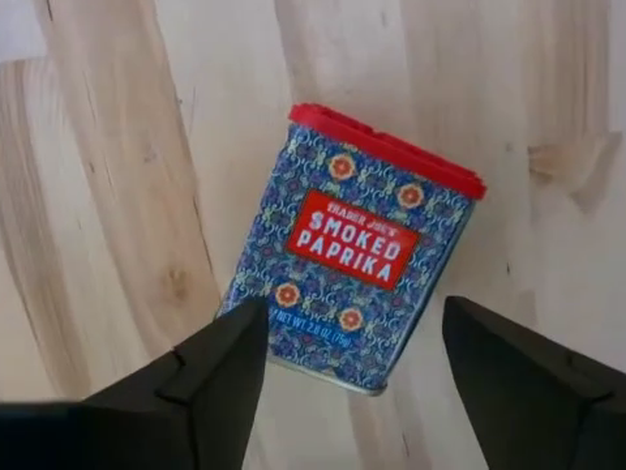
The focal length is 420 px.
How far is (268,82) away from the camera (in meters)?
0.162

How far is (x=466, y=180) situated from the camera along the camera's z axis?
125 mm

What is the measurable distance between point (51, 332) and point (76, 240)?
0.044 m

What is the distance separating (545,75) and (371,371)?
13.1 centimetres

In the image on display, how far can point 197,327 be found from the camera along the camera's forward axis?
0.185 meters

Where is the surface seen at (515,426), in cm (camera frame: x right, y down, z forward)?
(3.6, 3.4, 7.4)

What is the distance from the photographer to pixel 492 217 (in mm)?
175

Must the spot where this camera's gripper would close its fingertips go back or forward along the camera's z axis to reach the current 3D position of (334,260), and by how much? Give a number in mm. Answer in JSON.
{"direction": "forward", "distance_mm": 23}

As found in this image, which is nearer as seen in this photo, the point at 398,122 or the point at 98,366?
the point at 398,122

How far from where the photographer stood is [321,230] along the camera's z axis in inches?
5.13

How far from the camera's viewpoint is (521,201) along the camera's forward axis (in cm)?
17.3

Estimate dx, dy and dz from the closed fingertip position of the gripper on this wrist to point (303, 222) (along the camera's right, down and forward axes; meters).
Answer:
(-0.015, -0.024, 0.021)

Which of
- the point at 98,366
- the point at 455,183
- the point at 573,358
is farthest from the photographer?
the point at 98,366

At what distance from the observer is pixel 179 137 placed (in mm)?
167

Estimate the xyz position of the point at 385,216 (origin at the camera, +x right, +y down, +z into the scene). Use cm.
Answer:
(2.2, -0.6, 12.8)

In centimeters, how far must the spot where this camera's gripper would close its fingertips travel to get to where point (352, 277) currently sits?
2.5

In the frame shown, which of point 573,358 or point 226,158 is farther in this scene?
point 226,158

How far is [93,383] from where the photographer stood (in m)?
0.192

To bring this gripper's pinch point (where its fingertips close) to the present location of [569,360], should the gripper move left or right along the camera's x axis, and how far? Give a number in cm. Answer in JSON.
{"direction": "right", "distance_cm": 3.1}

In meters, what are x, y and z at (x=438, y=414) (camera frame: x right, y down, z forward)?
(0.059, 0.084, 0.196)

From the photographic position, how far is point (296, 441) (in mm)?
199

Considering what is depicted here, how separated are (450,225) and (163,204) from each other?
0.112 m

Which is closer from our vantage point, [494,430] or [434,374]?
[494,430]

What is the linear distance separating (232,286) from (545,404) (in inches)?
3.76

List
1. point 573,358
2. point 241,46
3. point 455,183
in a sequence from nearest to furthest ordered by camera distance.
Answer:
point 573,358 < point 455,183 < point 241,46

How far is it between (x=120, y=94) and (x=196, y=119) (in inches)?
1.18

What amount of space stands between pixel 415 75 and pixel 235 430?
0.139 meters
